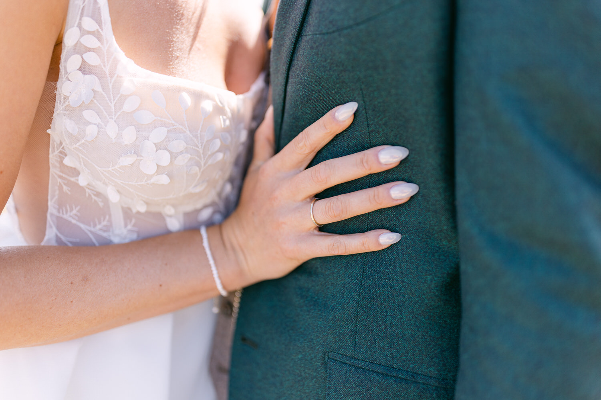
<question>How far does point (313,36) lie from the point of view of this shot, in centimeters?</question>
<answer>about 31.8 cm</answer>
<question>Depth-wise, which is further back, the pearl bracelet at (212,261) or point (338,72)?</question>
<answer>the pearl bracelet at (212,261)</answer>
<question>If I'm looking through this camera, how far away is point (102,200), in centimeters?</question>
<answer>about 38.7 cm</answer>
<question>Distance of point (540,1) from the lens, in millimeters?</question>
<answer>about 264 mm</answer>
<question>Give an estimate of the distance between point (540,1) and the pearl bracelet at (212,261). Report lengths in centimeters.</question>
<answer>about 28.7 cm</answer>
